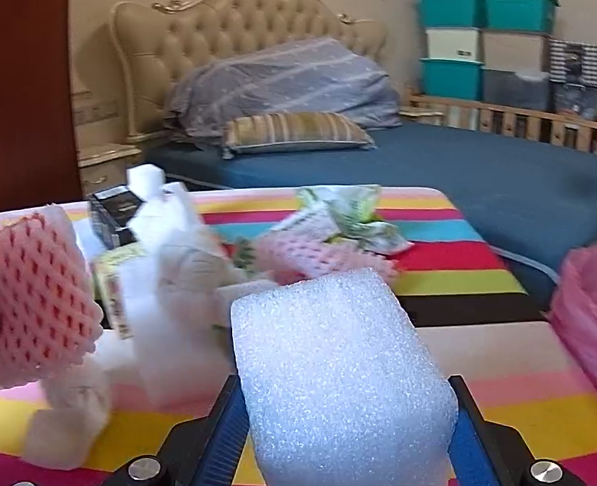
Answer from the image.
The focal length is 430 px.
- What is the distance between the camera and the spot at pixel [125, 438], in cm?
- Approximately 20.4 cm.
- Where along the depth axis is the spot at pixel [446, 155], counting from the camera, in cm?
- About 154.4 cm.
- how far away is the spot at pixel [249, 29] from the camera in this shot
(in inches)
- 91.7 in or so.
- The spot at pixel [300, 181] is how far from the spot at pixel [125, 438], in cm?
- Somewhere around 113.1 cm.
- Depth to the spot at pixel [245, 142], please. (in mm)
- 1571 mm, roughly.
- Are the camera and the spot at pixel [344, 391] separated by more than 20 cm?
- no
